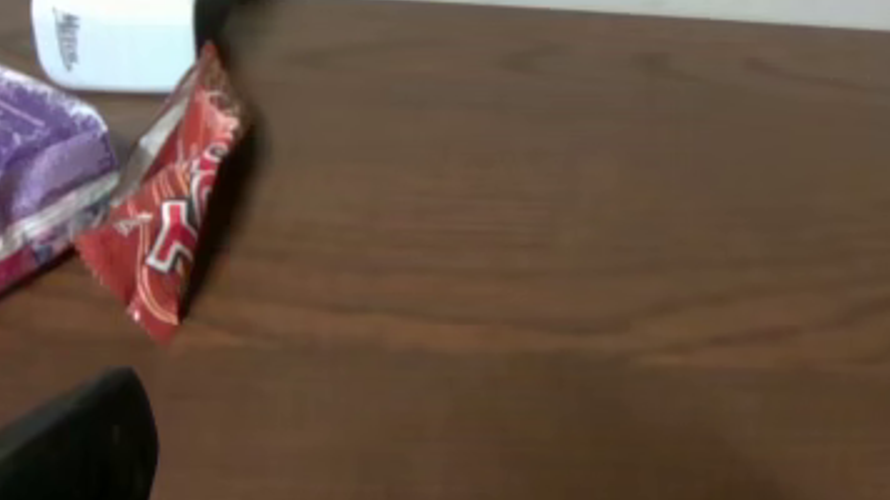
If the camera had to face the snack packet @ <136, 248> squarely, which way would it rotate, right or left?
left
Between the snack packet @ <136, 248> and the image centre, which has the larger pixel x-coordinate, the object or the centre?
the centre
